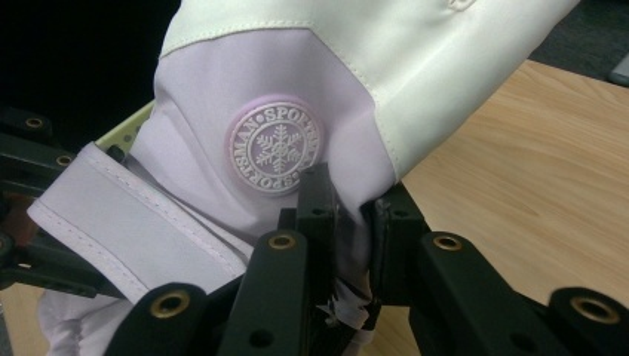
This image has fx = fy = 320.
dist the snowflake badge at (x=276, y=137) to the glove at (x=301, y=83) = 0.6 in.
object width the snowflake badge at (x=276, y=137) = 0.8 in.
